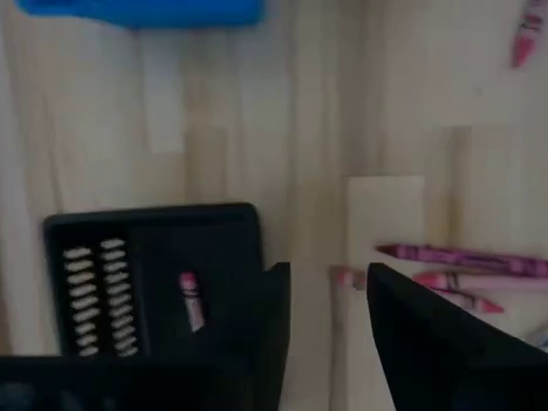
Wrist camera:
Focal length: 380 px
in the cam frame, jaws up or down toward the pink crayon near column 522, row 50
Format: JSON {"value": "up"}
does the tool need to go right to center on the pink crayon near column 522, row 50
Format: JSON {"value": true}
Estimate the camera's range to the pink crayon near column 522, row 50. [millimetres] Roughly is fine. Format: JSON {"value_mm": 188}
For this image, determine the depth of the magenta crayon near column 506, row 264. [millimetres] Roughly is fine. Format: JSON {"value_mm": 201}
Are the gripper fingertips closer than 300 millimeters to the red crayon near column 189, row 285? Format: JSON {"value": true}
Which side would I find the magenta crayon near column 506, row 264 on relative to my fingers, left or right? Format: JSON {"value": "right"}
